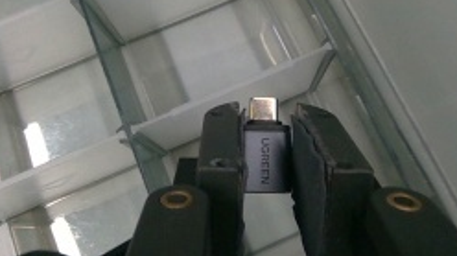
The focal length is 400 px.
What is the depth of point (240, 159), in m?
0.076
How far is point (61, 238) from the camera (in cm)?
14.6
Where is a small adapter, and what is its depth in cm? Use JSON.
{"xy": [266, 133], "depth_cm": 9.1}
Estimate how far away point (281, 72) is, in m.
0.098
